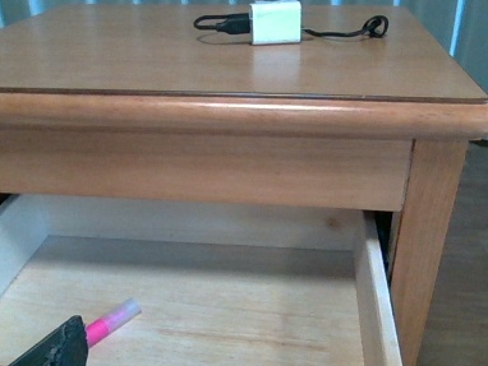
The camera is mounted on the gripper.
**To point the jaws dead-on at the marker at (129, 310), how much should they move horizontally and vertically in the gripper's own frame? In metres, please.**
Left: 0.112m / down: 0.231m.

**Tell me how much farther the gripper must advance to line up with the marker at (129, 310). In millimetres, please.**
About 274mm.

